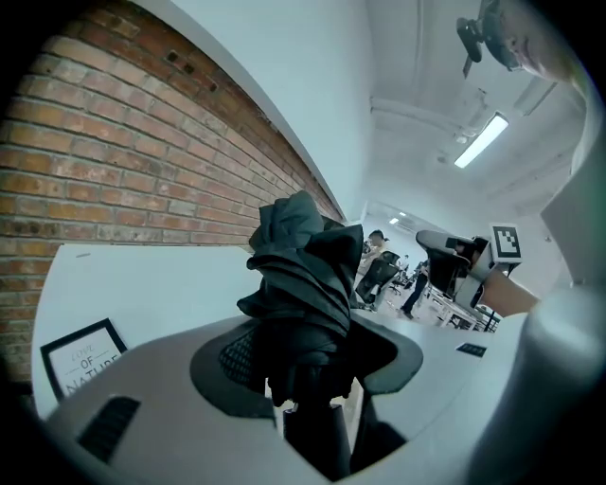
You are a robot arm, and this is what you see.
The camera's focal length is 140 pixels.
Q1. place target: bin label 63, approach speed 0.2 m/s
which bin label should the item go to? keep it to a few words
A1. bin label 63

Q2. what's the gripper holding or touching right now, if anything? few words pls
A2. a dark folded umbrella

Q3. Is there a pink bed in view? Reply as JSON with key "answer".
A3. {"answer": "no"}

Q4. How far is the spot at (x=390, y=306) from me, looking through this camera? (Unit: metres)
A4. 2.83 m.

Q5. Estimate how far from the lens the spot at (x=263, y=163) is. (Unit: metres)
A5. 0.69 m.

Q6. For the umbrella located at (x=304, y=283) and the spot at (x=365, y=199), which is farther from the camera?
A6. The spot at (x=365, y=199).

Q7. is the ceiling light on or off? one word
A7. on

